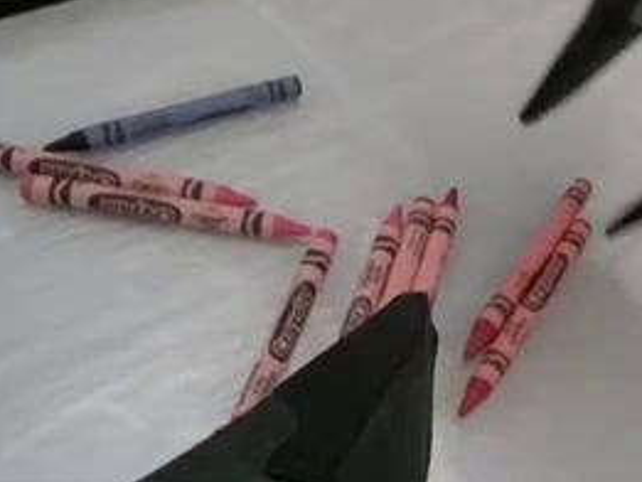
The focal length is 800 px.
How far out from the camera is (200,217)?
0.870ft

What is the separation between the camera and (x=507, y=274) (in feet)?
0.88

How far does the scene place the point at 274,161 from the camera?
0.29 metres

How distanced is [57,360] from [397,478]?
174 mm

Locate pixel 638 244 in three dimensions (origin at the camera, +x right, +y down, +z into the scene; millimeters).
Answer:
(119, 2, 284)

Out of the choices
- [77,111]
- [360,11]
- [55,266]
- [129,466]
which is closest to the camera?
[129,466]

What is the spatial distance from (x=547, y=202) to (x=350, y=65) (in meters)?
0.10

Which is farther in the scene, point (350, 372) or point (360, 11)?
point (360, 11)

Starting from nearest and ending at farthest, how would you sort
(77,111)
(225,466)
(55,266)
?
(225,466), (55,266), (77,111)

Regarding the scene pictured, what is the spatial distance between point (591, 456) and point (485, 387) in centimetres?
3.8

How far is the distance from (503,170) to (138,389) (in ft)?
0.49

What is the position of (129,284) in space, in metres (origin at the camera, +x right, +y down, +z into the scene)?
(-0.056, 0.012, 0.255)

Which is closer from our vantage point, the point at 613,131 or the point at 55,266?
the point at 55,266

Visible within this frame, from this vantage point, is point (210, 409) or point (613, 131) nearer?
point (210, 409)

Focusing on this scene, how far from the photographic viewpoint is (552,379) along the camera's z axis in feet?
0.81

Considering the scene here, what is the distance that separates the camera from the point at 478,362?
249mm

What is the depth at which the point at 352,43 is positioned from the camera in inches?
13.02

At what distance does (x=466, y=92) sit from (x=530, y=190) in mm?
54

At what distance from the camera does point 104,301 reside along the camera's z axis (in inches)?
9.88

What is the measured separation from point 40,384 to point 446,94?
0.18 metres

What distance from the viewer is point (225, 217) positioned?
0.27 m

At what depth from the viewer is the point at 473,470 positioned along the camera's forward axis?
22.8 cm

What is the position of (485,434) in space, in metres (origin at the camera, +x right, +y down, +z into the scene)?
(0.049, 0.057, 0.235)
